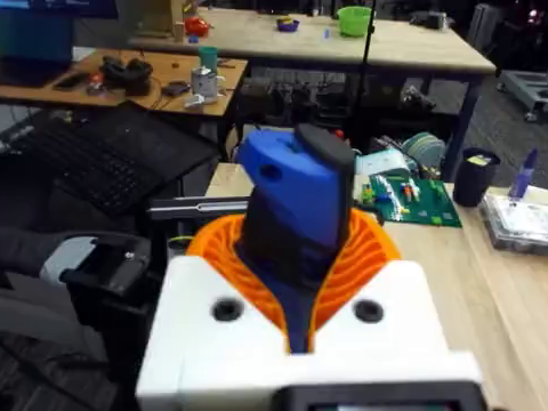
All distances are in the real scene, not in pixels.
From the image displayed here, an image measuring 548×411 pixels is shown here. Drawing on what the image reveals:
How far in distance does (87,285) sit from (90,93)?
132.3 cm

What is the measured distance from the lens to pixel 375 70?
6.979 ft

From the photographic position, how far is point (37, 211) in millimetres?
1455

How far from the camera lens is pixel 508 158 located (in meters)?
2.875

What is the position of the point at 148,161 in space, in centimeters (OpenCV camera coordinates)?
(-27.0, -9.6, 91.2)

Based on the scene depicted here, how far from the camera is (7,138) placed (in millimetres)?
2782

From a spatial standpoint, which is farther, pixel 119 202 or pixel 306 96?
pixel 306 96

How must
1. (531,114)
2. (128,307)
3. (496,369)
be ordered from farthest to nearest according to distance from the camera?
(531,114)
(496,369)
(128,307)

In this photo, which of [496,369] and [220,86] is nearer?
[496,369]

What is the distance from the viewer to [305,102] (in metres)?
2.998

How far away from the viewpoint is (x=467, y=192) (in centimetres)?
81.8

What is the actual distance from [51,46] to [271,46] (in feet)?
3.344

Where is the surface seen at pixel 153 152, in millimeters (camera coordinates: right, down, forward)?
(-270, -120, 946)

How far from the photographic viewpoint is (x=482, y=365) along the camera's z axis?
0.540 meters

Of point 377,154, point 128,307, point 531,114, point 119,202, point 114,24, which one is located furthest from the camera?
point 531,114

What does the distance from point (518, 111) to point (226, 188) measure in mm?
3616

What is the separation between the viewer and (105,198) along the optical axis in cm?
80.4

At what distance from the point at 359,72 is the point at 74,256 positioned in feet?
6.501

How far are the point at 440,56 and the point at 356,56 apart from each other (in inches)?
18.27

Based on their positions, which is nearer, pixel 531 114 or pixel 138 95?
pixel 138 95

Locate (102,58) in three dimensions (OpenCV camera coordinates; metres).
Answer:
(-0.733, -0.629, 1.796)

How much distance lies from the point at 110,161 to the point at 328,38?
183.7 cm

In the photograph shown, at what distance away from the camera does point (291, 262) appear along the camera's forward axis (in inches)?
6.49
